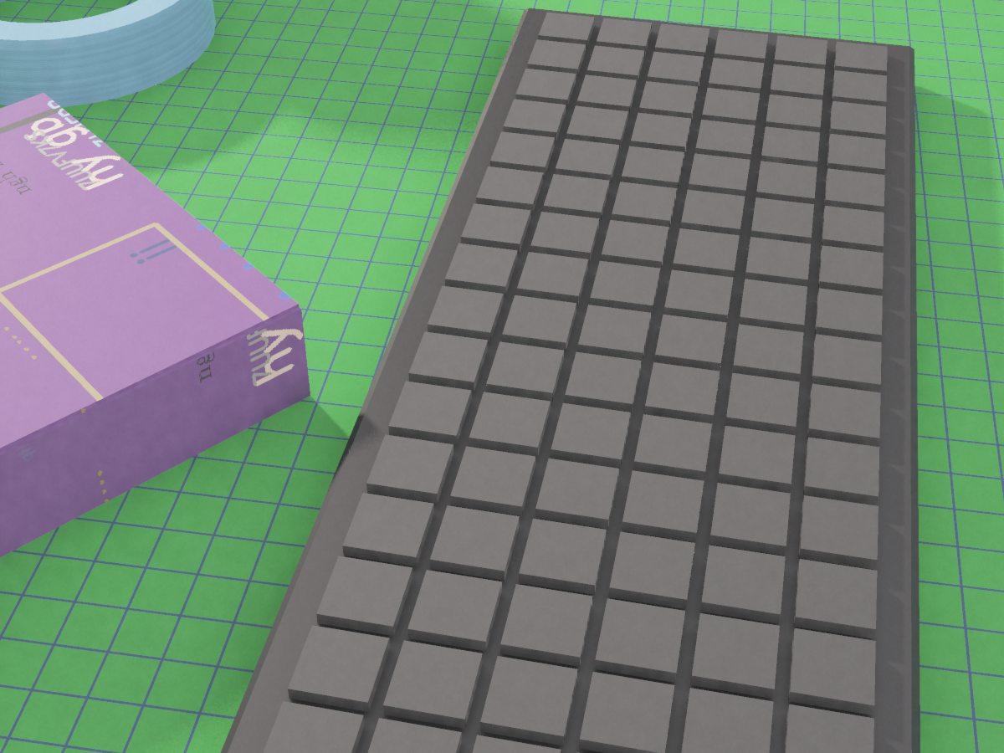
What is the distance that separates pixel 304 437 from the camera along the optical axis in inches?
14.44

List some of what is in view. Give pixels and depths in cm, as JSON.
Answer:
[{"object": "keyboard", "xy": [635, 422], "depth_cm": 35.1}]

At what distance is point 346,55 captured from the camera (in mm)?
509

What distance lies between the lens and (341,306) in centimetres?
40.6

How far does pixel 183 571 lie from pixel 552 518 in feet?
0.273

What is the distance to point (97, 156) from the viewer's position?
1.339ft

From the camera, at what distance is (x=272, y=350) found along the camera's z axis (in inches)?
14.20

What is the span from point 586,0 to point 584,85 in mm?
92

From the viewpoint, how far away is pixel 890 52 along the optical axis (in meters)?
0.484

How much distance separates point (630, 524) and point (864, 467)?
5.6 cm

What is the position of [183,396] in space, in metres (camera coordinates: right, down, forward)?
(-0.074, 0.005, 0.349)

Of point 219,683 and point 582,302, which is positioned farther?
point 582,302

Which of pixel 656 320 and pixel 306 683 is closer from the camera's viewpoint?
pixel 306 683

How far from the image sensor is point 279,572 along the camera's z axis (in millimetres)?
334

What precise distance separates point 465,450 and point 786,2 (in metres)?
0.275

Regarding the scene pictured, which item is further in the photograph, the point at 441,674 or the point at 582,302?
the point at 582,302

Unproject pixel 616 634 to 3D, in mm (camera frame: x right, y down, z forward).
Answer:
(23, 52, 299)

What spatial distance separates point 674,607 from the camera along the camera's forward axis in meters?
0.308
